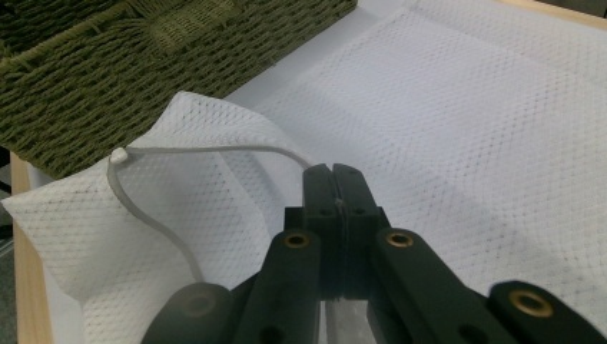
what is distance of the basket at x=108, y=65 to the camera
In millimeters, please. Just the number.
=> 267
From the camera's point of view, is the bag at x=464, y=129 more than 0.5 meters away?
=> No
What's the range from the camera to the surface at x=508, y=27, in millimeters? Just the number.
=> 303
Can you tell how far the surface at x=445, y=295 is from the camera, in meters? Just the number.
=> 0.055
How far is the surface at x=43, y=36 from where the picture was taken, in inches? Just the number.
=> 17.6
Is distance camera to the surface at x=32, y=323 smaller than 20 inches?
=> Yes
